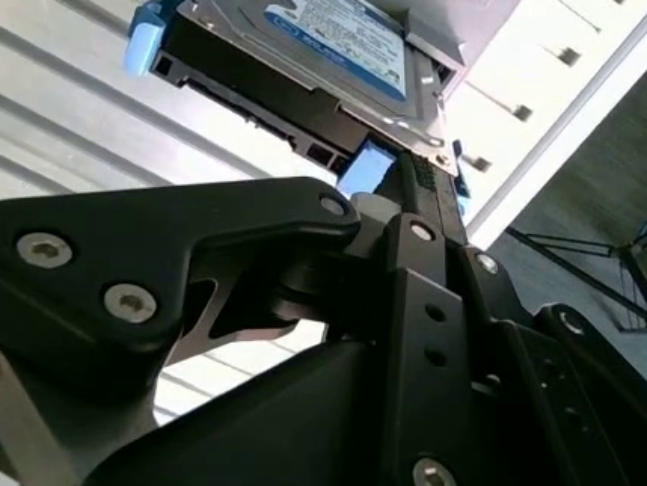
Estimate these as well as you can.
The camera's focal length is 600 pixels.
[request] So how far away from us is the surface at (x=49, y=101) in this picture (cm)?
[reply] around 36cm
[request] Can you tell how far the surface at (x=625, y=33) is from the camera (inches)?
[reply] around 12in
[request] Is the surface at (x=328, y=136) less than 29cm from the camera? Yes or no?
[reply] yes
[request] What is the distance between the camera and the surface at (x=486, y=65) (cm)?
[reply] around 32cm
